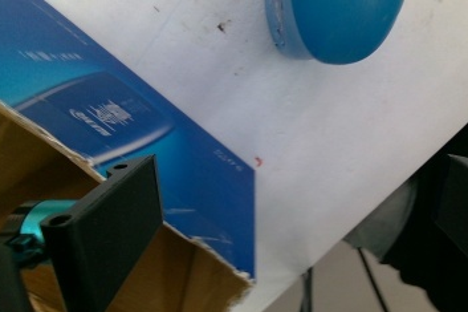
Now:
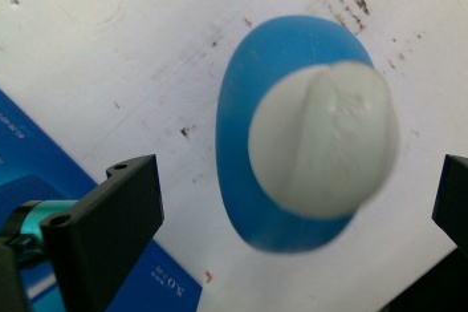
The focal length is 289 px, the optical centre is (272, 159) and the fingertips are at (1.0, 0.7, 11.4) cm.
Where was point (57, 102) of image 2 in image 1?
[103, 13]
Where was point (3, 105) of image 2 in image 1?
[61, 19]
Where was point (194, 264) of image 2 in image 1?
[244, 151]
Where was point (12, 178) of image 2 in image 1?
[88, 72]
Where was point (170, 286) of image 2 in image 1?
[230, 163]
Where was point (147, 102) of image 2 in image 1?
[184, 2]
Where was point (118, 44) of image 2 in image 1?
out of view
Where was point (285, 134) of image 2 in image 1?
out of view
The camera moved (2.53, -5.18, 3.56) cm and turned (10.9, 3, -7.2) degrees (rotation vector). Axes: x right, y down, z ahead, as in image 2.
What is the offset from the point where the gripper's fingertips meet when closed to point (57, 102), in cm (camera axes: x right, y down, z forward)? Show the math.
Match in image 1: (103, 13)
Lens distortion: small
With the camera's turn undone = (103, 13) rotated by (-10.9, -3, 7.2) degrees = (112, 54)
Parallax in x = 112 − 57 = 55 px
Pixels from centre = 112 − 272 = -160 px
Depth = (focal length × move right − pixels from centre × move ahead) ÷ parallax = (289 × 2.53 − (-160) × 3.56) ÷ 55 = (731.17 − (-569.6)) ÷ 55 = 1300.77 ÷ 55 = 23.7 cm
Right of the camera ≈ -17.8 cm
Down from the camera ≈ -4.7 cm
From the fingertips = (right, down, depth) − fingertips = (-17.8, -4.7, 23.7) − (1.0, 0.7, 11.4) = (-18.8, -5.4, 12.3) cm
Between the fingers? no
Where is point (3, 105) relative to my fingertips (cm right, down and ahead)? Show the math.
Match in image 1: (61, 19)
Lens distortion: small
With the camera's turn undone = (61, 19) rotated by (-10.9, -3, 7.2) degrees = (70, 54)
Parallax in x = 70 − 3 = 67 px
Pixels from centre = 70 − 272 = -202 px
Depth = (focal length × move right − pixels from centre × move ahead) ÷ parallax = (289 × 2.53 − (-202) × 3.56) ÷ 67 = (731.17 − (-719.12)) ÷ 67 = 1450.29 ÷ 67 = 21.6 cm
Right of the camera ≈ -20.3 cm
Down from the camera ≈ -4.1 cm
From the fingertips = (right, down, depth) − fingertips = (-20.3, -4.1, 21.6) − (1.0, 0.7, 11.4) = (-21.3, -4.8, 10.2) cm
Between the fingers? no
